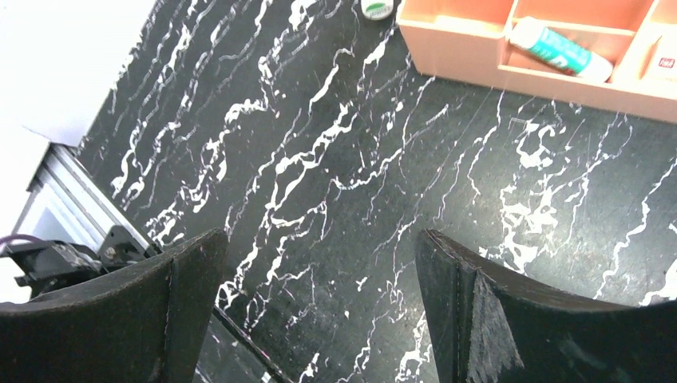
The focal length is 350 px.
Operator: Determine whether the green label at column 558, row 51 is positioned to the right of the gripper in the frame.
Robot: yes
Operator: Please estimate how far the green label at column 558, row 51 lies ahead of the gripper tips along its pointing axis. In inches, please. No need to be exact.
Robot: 6
